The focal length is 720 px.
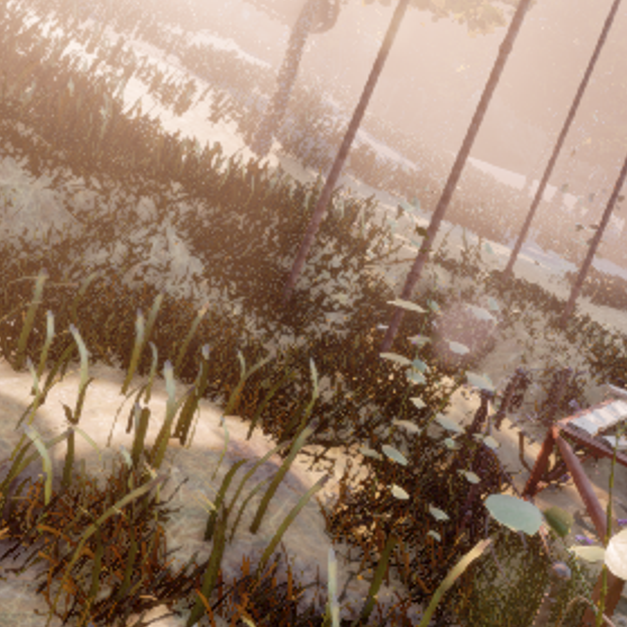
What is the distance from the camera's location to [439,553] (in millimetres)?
7651

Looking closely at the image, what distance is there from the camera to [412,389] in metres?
11.1

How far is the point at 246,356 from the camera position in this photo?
1041 centimetres

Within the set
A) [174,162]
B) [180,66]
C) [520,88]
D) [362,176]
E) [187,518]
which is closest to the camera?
[187,518]

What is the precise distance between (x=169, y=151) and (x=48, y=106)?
166 inches

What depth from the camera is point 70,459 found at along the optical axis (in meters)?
6.63

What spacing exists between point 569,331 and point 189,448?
12400 millimetres

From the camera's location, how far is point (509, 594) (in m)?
7.22

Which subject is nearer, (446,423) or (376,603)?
(376,603)

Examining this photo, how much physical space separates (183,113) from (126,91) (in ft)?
7.01

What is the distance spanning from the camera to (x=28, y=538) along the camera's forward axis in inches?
243

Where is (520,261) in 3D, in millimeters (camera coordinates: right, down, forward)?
(8498, -2141, 28690)

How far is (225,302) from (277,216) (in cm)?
322

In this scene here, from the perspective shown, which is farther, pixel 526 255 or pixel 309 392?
pixel 526 255

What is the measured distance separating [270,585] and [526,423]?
8974 mm

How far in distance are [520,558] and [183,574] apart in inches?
148

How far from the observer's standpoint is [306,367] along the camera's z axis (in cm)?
1094

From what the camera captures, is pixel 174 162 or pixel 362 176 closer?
pixel 174 162

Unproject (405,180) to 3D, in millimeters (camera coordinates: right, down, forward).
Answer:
(4935, -7062, 37170)

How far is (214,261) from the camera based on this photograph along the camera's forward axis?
41.1 ft

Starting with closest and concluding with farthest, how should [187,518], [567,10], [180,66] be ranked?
[187,518]
[180,66]
[567,10]

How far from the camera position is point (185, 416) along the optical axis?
777 cm

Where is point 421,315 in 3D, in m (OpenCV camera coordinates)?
(2.44, -0.03, 16.02)
